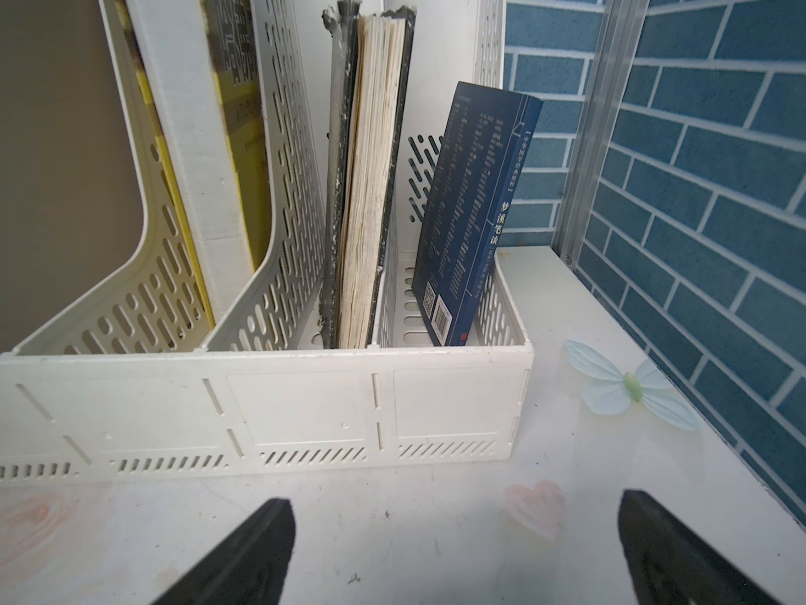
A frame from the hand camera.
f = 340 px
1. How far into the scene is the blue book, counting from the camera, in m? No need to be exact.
About 0.22 metres
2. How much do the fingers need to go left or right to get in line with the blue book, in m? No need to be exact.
Right 0.03 metres
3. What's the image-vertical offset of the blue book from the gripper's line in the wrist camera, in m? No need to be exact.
Up 0.09 metres
